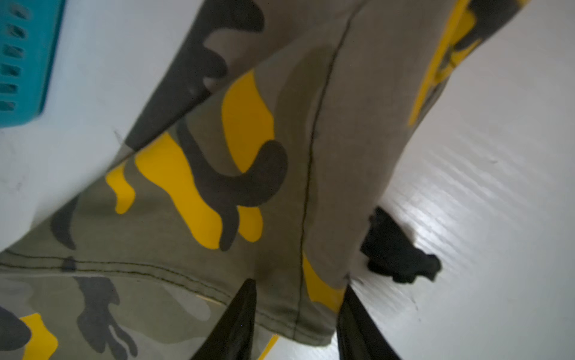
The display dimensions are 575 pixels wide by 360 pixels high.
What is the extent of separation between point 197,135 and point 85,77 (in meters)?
0.094

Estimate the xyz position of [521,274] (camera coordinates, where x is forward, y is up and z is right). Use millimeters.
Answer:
(82, -38, 94)

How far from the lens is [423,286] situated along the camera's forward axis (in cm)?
9.2

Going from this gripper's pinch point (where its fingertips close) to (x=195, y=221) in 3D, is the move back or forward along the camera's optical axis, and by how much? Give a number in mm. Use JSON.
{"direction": "forward", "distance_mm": 20}

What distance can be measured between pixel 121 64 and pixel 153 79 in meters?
0.025

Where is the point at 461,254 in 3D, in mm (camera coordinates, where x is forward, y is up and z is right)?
(87, -32, 73)

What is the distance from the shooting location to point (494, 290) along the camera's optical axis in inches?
3.35

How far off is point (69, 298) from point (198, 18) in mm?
207

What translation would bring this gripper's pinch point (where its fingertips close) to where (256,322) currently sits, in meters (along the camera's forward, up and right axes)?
(0.014, -0.024, -0.018)

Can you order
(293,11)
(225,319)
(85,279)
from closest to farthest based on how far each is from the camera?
(225,319)
(293,11)
(85,279)

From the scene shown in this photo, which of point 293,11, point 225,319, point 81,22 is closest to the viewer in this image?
point 225,319

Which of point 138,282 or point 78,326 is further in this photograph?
point 78,326

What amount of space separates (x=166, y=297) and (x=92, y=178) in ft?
0.294

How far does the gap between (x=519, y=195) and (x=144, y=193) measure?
181 mm

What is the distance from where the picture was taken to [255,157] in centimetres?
9.9

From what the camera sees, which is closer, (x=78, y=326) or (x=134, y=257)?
(x=134, y=257)

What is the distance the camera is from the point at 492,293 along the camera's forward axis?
3.37 inches

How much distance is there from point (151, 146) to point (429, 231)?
14.6 centimetres

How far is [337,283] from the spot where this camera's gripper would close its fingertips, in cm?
2.2

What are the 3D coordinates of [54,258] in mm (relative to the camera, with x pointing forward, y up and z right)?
(137, -53, -163)

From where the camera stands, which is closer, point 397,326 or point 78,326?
point 397,326

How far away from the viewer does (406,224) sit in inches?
3.58

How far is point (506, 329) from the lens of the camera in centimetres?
8.6

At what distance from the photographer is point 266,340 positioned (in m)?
0.114

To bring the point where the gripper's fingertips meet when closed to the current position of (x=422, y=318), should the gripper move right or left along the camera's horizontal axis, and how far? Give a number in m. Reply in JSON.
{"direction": "right", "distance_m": 0.061}

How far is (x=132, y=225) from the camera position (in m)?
0.124

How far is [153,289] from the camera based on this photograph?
0.429 feet
